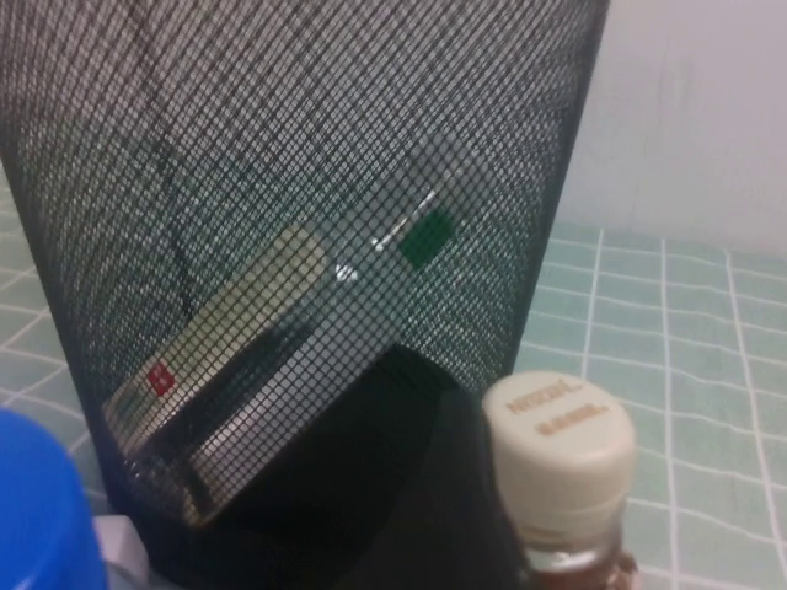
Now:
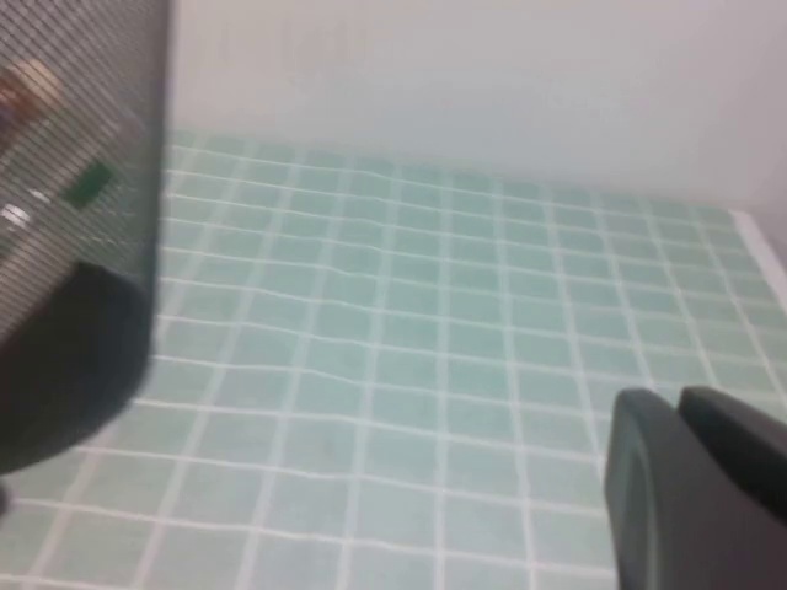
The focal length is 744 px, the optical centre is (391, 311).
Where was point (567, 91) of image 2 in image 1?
out of view
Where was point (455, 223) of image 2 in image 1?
out of view
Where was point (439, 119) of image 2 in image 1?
out of view
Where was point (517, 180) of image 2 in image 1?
out of view
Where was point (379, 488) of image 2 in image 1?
out of view
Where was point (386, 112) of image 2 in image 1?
[768, 203]
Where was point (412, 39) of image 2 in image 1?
out of view
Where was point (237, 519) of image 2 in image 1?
out of view
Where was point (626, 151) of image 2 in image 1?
out of view
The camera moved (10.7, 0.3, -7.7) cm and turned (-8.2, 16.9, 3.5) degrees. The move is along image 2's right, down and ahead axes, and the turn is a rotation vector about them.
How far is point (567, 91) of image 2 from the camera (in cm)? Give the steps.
Same point in image 1: out of view, so can't triangulate
Depth by eye ~ 66.5 cm
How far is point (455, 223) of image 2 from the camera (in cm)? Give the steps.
Same point in image 1: out of view, so can't triangulate
Depth by eye ~ 67.1 cm
